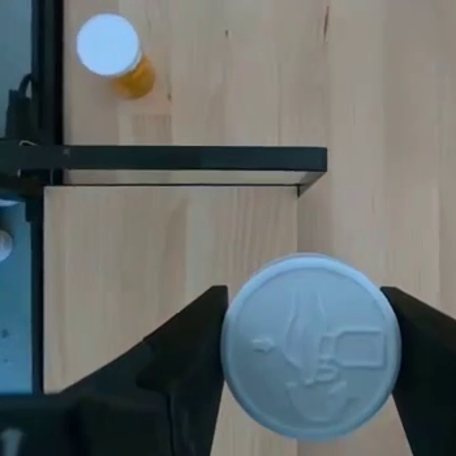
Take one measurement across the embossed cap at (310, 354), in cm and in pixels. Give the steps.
Real size ≈ 3.8 cm
Edges: (310, 254), (310, 439)
Apparent size = 439 − 254 = 185 px
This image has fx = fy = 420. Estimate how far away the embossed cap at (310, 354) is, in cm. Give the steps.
Depth = focal length × real size ÷ apparent size = 420 × 3.8 ÷ 185 = 8.6 cm
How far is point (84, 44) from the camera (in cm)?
30.8
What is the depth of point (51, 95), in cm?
37.4
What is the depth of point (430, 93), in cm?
37.6
